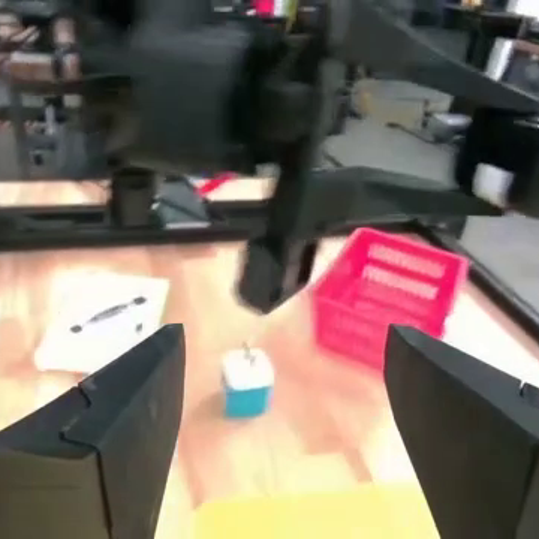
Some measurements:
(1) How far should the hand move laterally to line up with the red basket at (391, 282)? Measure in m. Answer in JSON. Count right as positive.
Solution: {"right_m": 0.14}
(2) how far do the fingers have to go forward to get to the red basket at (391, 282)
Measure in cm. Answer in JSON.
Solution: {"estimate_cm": 38}
